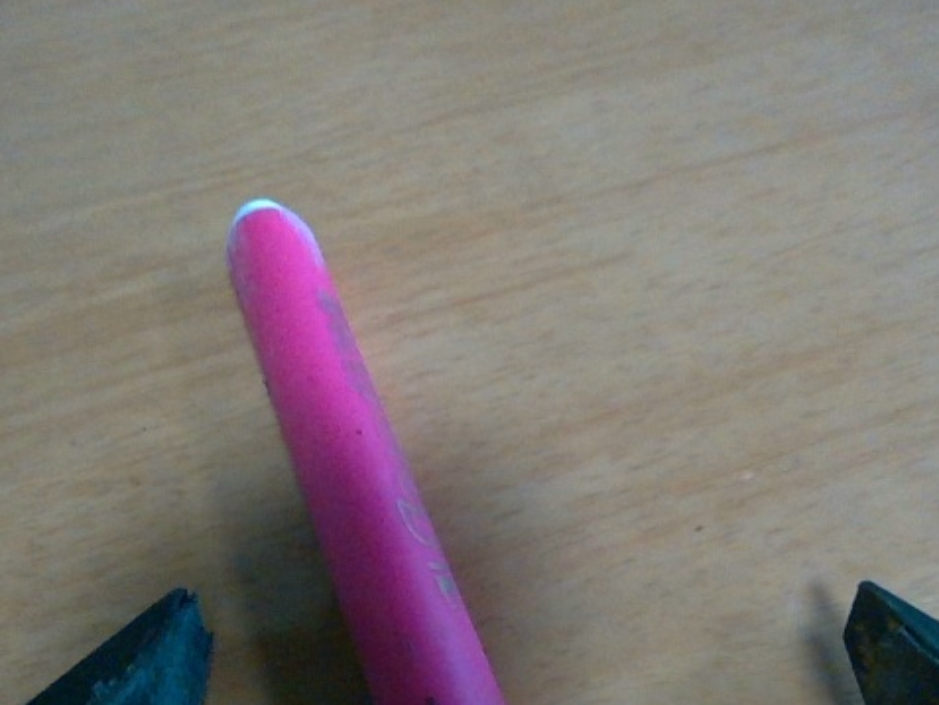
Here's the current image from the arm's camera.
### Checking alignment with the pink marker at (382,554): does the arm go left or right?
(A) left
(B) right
A

